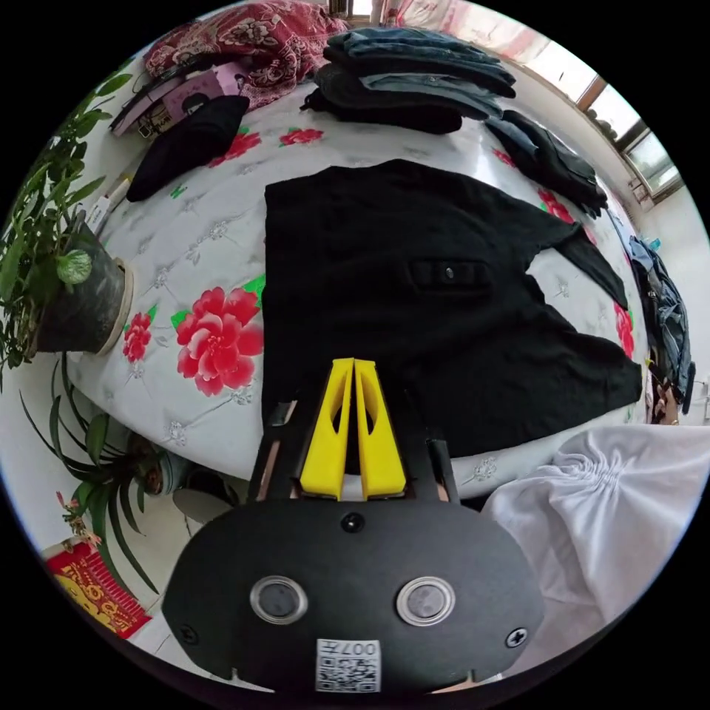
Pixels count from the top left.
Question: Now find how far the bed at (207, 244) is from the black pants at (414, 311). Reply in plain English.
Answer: It comes to 13.3 in.

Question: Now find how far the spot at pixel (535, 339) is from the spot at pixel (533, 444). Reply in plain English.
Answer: It comes to 6.5 in.

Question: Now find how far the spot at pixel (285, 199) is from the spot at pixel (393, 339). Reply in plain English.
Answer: It comes to 10.9 in.

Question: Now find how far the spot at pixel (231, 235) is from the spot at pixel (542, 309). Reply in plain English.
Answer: It comes to 20.3 in.

